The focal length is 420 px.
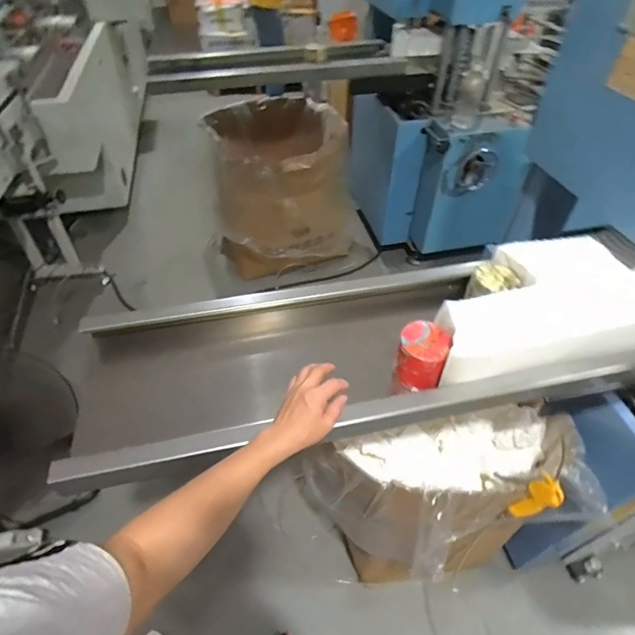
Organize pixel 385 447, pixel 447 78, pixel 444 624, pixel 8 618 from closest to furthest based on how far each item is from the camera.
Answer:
pixel 8 618, pixel 385 447, pixel 444 624, pixel 447 78

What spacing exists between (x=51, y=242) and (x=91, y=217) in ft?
1.874

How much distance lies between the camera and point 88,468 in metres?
0.563

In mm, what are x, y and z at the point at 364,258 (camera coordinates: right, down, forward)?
(262, -334, 2349)

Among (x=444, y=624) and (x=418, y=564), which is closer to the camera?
(x=418, y=564)

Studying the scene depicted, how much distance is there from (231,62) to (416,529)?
80.39 inches

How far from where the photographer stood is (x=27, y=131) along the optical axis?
1.756 m

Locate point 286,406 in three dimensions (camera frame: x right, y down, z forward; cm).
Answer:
(-4.1, 11.8, 55.3)

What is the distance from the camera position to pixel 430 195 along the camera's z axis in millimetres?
1943

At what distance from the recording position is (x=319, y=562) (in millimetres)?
1294

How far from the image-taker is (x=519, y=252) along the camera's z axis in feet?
2.611

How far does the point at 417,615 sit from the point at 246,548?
545mm

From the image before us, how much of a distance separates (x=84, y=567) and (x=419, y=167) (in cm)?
201.7

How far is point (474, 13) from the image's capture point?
5.304ft

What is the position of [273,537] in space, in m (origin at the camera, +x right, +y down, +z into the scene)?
(-0.140, 0.708, 1.345)

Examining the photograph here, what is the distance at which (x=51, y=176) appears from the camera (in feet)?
6.378

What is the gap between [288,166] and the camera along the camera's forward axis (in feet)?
5.703

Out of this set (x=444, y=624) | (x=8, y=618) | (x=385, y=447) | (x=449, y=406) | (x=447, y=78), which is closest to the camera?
(x=8, y=618)

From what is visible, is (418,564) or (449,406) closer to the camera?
(449,406)

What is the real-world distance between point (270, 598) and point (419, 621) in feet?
1.425

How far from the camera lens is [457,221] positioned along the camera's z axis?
2011 millimetres

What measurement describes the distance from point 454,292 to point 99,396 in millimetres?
783

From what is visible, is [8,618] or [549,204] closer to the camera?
[8,618]
